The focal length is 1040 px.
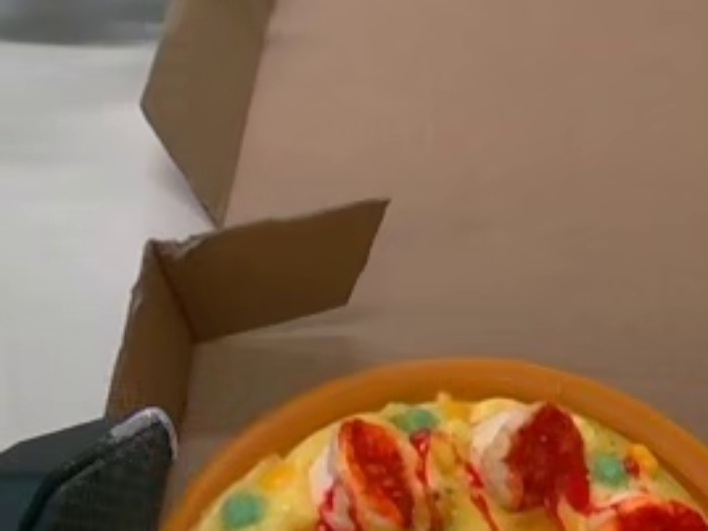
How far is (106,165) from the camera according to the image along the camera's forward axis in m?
0.347

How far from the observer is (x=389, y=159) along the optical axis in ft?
1.181

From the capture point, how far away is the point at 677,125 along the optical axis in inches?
14.93

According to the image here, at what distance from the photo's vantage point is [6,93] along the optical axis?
0.364 m

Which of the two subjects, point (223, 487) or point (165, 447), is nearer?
point (165, 447)

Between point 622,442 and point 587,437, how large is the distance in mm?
10

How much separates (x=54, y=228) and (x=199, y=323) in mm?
63

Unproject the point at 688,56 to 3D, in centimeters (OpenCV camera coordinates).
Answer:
(13.2, -8.2, 40.7)

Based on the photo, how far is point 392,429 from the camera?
25.5cm

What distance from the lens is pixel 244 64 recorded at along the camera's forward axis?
0.377 m

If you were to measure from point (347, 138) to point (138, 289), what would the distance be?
12.1 cm

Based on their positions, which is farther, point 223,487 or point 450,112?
point 450,112

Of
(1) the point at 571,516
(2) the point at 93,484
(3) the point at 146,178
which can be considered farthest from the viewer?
(3) the point at 146,178

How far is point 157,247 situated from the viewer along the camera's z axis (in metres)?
0.278

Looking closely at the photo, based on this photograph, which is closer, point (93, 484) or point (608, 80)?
point (93, 484)

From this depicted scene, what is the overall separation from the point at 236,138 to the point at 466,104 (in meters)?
0.086

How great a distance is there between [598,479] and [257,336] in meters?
0.112

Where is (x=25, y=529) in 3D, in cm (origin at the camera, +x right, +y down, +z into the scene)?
(-2.2, 1.8, 7.0)

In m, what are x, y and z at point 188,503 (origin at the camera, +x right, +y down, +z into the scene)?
(-0.040, 0.057, 0.250)

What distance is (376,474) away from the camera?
0.244 meters

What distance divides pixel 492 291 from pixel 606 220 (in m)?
0.053

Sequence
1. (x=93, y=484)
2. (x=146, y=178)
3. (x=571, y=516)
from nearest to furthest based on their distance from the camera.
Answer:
(x=93, y=484) < (x=571, y=516) < (x=146, y=178)

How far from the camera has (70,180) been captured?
341 millimetres
